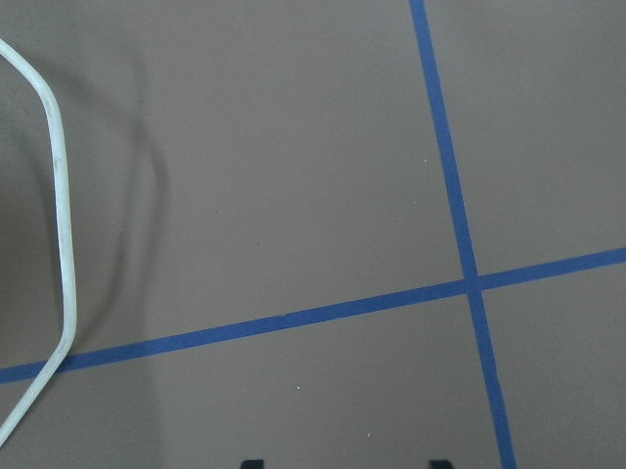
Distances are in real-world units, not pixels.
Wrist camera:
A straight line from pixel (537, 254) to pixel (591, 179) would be 6.7 centimetres long.
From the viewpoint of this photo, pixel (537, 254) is 32.0 centimetres away.
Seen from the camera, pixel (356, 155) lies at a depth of 31.8 centimetres.
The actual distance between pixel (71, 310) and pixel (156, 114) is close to 14.3 centimetres.
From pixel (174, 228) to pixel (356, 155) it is 13.5 centimetres.
